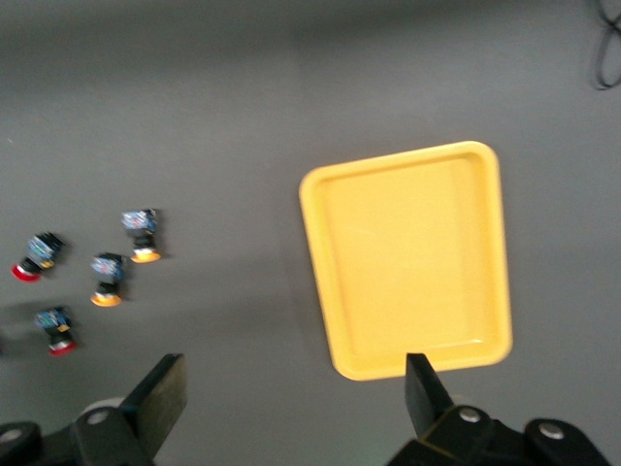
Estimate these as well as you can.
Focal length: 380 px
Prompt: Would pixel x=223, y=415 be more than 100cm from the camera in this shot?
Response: no

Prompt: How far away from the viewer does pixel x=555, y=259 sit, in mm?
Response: It's about 545mm away.

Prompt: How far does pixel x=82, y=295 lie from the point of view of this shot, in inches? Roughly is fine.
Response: The depth is 25in.

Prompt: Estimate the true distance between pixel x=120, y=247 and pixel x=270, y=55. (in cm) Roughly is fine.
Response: Estimated: 37cm.

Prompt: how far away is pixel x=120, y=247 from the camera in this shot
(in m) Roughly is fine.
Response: That's 0.60m.

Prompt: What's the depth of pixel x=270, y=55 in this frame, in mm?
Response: Close to 511mm.

